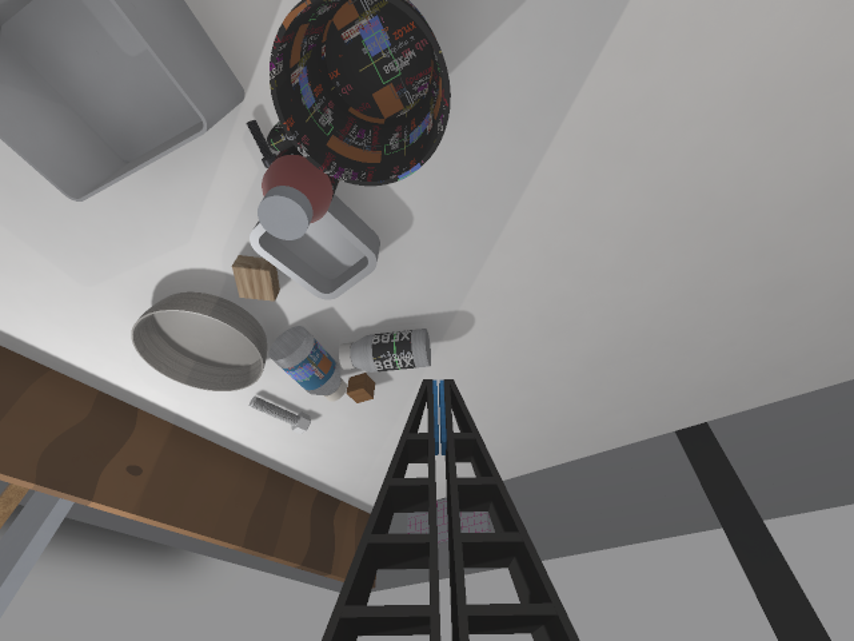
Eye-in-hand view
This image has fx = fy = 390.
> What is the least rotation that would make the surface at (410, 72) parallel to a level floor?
Roughly 0 degrees
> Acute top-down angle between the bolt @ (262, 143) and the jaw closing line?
Roughly 77 degrees
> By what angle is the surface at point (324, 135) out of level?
Roughly 86 degrees
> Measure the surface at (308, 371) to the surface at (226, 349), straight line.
Roughly 119 millimeters
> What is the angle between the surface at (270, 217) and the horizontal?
Roughly 0 degrees
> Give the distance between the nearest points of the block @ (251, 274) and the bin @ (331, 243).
Roughly 17 millimeters
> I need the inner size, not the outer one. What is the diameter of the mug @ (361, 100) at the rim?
Roughly 85 millimeters
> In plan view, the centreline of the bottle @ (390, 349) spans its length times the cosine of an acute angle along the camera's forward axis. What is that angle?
Roughly 80 degrees
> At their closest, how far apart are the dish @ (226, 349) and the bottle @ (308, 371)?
Roughly 7 millimeters
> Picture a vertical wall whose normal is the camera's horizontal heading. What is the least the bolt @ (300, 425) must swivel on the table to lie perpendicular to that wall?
Roughly 45 degrees
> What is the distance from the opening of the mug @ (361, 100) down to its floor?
Roughly 90 millimeters
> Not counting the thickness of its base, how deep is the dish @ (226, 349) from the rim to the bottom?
Roughly 31 millimeters
